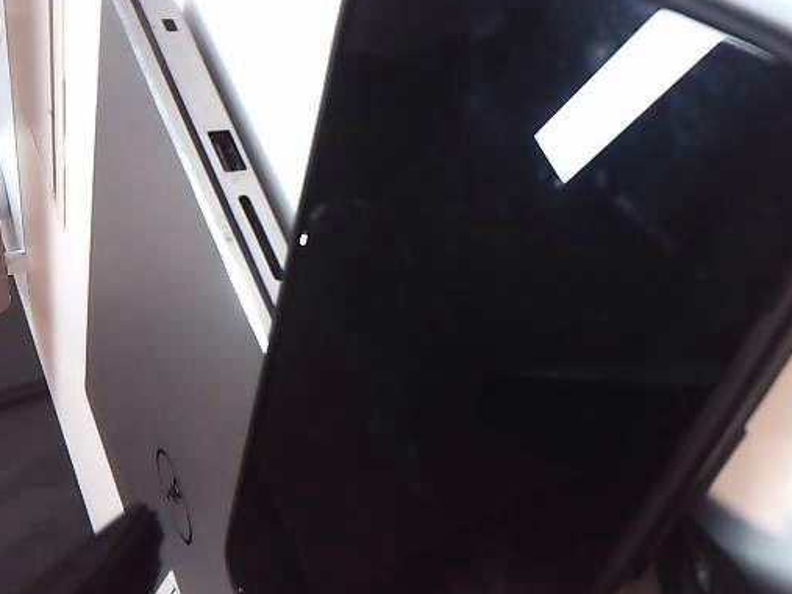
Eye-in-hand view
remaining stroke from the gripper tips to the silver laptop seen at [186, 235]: 9.8 cm
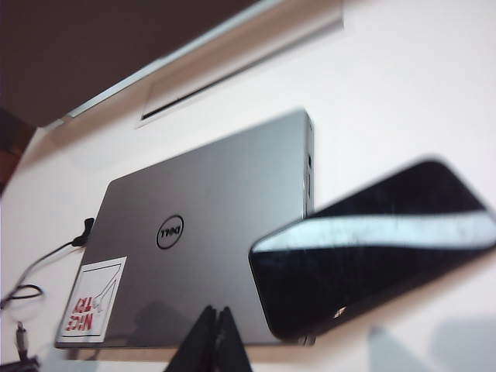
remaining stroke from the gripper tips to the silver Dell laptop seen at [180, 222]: 23.9 cm
